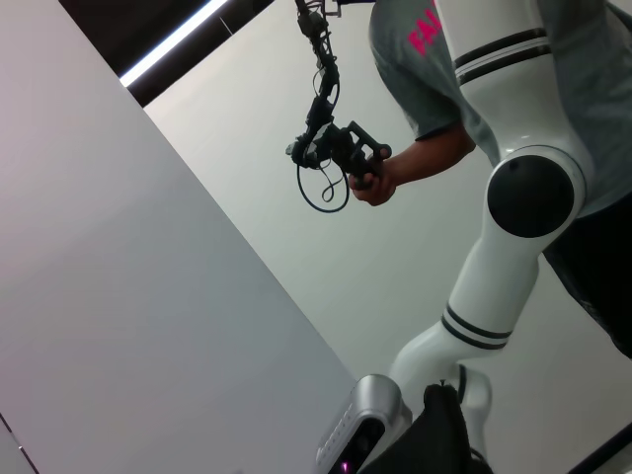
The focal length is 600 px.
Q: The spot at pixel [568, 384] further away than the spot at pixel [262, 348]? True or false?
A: true
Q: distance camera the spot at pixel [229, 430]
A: approx. 0.79 metres
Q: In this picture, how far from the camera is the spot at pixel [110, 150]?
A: approx. 0.90 metres
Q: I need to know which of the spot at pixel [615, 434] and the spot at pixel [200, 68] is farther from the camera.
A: the spot at pixel [200, 68]
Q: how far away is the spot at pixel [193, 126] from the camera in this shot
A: approx. 2.95 metres
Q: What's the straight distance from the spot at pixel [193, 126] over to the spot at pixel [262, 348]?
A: approx. 2.30 metres
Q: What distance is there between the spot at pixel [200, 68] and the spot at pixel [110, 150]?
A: approx. 2.31 metres
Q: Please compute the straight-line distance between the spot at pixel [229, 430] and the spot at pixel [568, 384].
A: approx. 2.12 metres
